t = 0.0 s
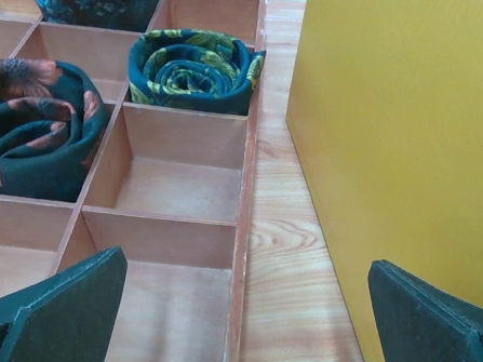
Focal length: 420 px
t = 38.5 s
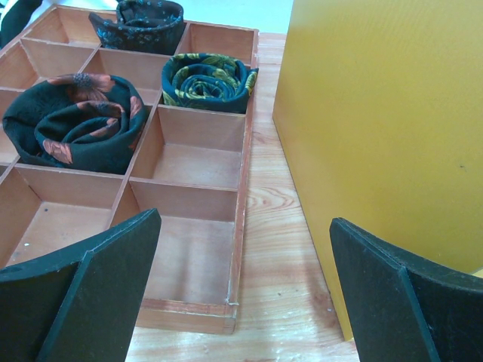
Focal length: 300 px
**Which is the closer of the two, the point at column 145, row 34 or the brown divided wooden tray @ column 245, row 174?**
The brown divided wooden tray @ column 245, row 174

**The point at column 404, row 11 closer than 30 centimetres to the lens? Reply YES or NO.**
YES

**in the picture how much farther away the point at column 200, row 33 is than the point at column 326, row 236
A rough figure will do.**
15 centimetres

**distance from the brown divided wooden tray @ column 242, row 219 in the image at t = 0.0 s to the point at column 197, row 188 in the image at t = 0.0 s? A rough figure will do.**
8 centimetres

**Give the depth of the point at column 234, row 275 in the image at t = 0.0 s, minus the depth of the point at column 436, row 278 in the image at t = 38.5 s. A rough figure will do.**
13 centimetres

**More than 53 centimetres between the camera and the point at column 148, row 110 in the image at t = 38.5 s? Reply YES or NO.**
NO

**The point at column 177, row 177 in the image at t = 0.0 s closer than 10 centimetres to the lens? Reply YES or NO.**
NO

